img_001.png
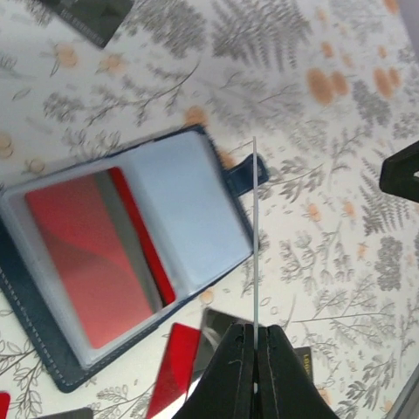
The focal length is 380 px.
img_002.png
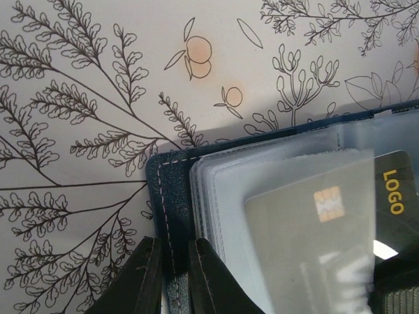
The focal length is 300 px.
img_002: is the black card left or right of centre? Right.
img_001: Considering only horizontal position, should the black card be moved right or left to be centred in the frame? Right.
